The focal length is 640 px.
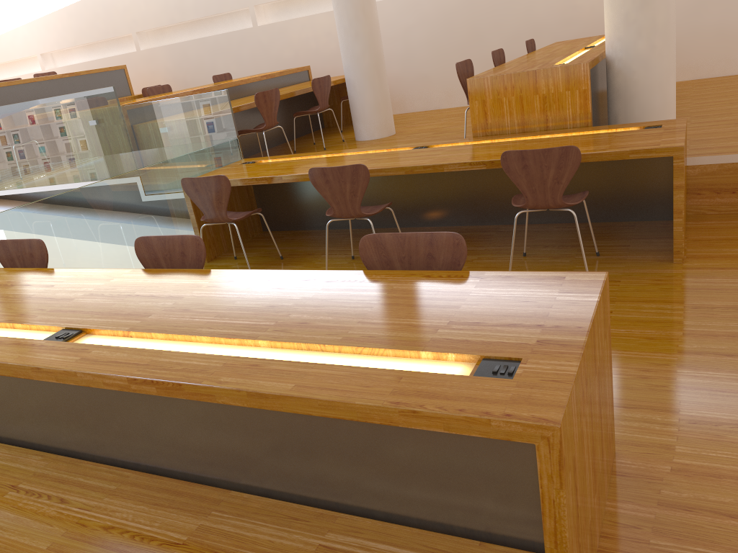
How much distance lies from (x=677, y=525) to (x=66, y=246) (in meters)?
3.52

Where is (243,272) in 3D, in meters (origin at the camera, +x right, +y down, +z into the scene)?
(-0.46, -0.01, 2.33)

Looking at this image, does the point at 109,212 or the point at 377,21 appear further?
the point at 377,21

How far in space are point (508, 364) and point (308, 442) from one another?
49 centimetres

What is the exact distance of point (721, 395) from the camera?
7.12 ft

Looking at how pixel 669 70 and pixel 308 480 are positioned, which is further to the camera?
pixel 669 70

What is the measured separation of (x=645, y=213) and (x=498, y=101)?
1158mm

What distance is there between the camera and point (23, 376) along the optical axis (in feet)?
6.17

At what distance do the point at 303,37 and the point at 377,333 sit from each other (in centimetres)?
765

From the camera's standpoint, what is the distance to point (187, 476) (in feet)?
5.71

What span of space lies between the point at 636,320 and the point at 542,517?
1745mm

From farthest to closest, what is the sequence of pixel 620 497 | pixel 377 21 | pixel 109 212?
pixel 377 21
pixel 109 212
pixel 620 497

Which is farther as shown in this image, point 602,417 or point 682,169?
point 682,169

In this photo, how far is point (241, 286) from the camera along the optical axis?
2.19 m

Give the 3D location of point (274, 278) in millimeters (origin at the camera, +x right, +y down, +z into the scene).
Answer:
(-326, 6, 2214)

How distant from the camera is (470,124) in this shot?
21.1 feet

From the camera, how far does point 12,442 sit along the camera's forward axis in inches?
82.0

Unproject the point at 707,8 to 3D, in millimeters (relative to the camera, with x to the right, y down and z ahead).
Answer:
(3434, -2724, 6486)

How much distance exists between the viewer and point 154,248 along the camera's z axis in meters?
2.73

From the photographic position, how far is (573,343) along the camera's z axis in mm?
1441

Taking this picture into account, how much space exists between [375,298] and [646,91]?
123 inches

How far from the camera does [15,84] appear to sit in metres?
7.54

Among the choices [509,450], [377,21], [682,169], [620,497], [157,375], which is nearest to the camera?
[509,450]
